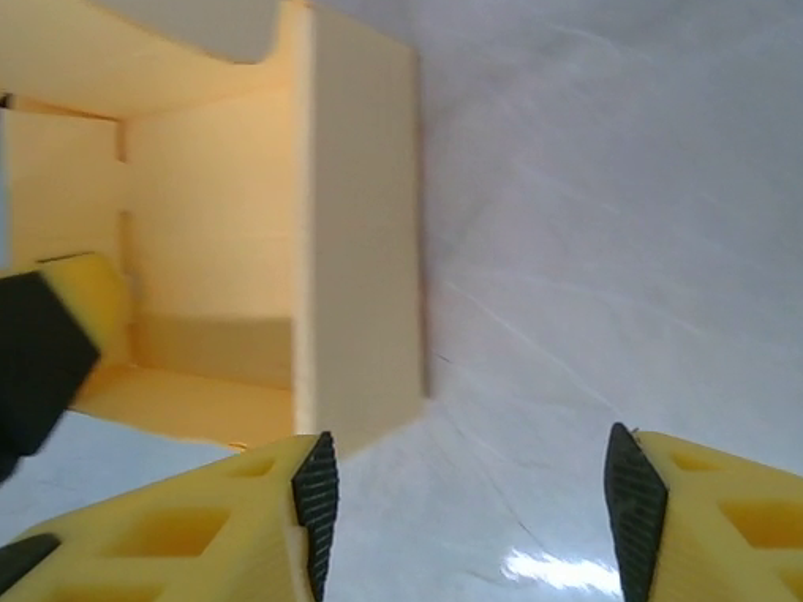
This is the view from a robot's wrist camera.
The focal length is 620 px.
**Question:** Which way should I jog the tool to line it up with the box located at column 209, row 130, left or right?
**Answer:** For the box, it's left.

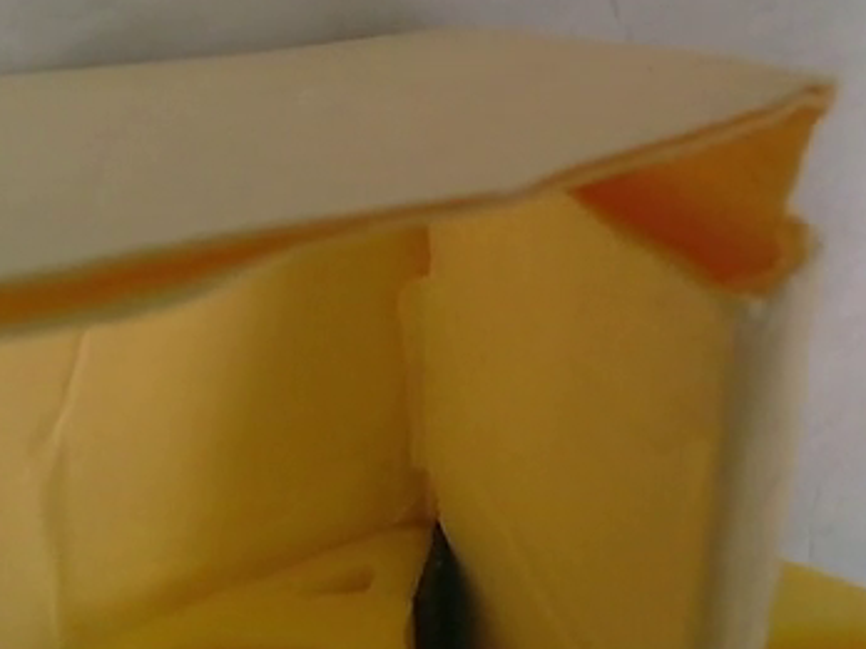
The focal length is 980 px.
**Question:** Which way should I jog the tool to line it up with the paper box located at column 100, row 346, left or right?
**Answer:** For the paper box, it's left.

